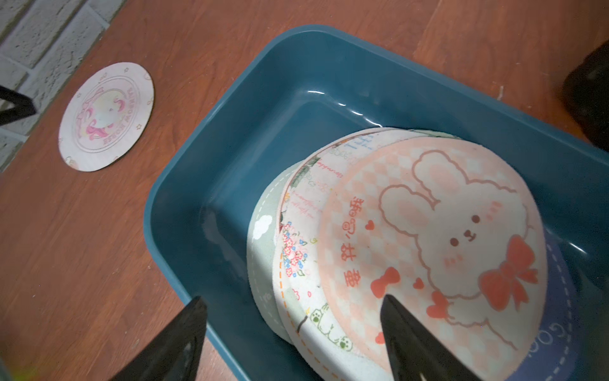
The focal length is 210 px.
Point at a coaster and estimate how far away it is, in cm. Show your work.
Pixel: (108, 110)
Edges: (72, 167), (140, 66)
Size in pixels = √((140 − 72)² + (167 − 66)²) = 122 px
Real size ≈ 17.3 cm
Depth = focal length × real size / size in pixels = 210 × 17.3 / 122 = 29.8 cm
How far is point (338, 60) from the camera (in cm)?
21.1
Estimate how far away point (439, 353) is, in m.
0.064
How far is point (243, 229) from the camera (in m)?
0.235
